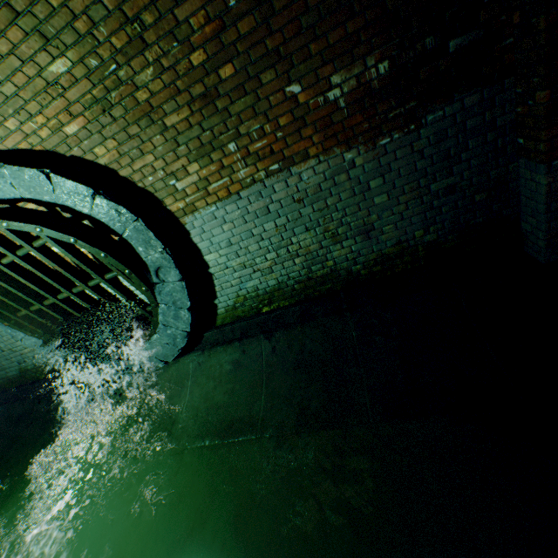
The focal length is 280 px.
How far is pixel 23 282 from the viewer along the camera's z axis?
11.6 ft

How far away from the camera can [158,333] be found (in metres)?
4.08

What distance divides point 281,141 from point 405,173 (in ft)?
4.28

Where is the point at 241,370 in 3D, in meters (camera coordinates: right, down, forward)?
(-0.51, 1.28, 3.88)

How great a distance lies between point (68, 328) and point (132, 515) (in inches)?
111

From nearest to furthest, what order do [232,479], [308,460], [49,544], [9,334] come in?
[308,460] < [232,479] < [49,544] < [9,334]

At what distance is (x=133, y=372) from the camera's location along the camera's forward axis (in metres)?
4.64

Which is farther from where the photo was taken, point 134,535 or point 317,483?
point 134,535

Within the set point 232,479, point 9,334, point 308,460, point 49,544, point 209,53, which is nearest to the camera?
point 209,53

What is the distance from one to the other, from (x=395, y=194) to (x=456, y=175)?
1.93 ft

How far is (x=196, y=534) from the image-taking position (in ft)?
8.75

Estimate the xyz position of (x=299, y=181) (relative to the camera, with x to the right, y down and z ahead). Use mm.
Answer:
(220, -1043, 2994)

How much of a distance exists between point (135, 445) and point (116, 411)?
0.98m

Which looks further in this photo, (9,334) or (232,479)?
(9,334)

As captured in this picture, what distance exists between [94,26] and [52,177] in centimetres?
146

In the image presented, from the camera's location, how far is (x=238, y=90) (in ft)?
8.32

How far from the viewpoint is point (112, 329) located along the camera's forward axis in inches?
174

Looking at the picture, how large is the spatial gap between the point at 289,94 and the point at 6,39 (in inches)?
86.4

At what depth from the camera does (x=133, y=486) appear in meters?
3.42

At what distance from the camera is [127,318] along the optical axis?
161 inches

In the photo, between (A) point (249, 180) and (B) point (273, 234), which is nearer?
(A) point (249, 180)

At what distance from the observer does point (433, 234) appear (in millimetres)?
3150

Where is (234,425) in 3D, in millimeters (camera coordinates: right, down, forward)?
(-538, 1761, 3344)
